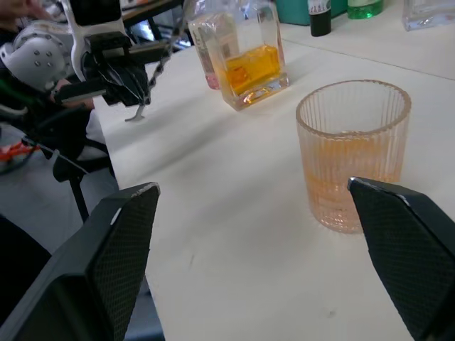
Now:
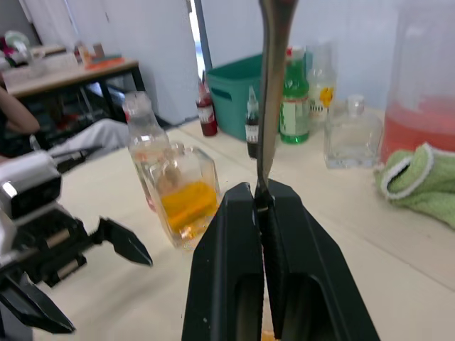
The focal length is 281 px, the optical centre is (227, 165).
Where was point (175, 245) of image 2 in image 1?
[238, 109]
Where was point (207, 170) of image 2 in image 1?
[268, 21]
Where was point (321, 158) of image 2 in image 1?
[399, 24]
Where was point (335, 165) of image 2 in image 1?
[417, 25]
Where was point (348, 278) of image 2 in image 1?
on the gripper
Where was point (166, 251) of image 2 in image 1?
[228, 117]
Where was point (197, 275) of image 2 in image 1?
on the gripper
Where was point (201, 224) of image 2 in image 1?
[264, 89]
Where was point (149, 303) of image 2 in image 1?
[217, 152]
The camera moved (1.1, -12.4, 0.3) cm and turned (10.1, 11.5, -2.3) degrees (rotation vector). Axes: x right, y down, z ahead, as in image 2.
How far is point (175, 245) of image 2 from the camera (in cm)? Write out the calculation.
Match in image 1: (238, 109)
Lens distortion: small
With the camera's turn undone = (238, 109) rotated by (-10.1, -11.5, 2.3) degrees = (183, 158)
Parallax in y = 158 - 245 = -87 px
Pixels from centre = 158 - 165 = -7 px
Depth = (focal length · move down - pixels from centre · move ahead) / parallax = (281 · (-12.4) - (-7) · 0.3) / (-87) = (-3484.4 - (-2.1)) / (-87) = -3482.3 / (-87) = 40.0 cm
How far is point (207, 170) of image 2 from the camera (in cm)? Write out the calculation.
Match in image 1: (268, 21)
Lens distortion: small
With the camera's turn undone = (268, 21) rotated by (-10.1, -11.5, 2.3) degrees = (215, 81)
Parallax in y = 81 - 170 = -89 px
Pixels from centre = 81 - 165 = -84 px
Depth = (focal length · move down - pixels from centre · move ahead) / parallax = (281 · (-12.4) - (-84) · 0.3) / (-89) = (-3484.4 - (-25.2)) / (-89) = -3459.2 / (-89) = 38.9 cm
